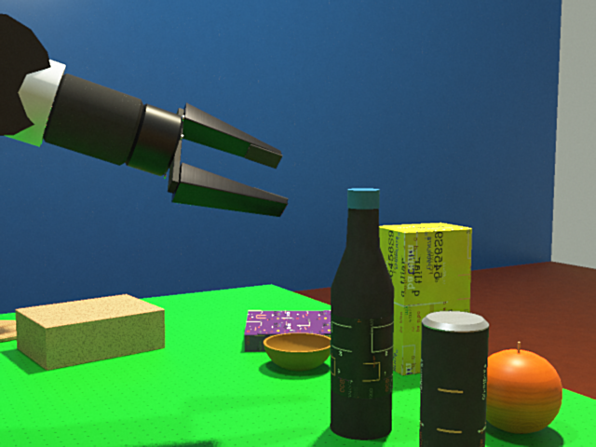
The depth at the box near (425, 281) is 844 mm.
Seen from the camera, the bowl near (298, 344) lies further off than the bottle near (361, 328) by about 268 mm.
Of the spot at pixel (227, 113) and the spot at pixel (412, 433), the more remote from the camera is the spot at pixel (227, 113).
Seen from the camera, of the spot at pixel (560, 358) and the spot at pixel (289, 438) the further one is the spot at pixel (560, 358).
The straight-line distance between the bowl near (298, 344) and the box near (425, 281) is 188 mm.
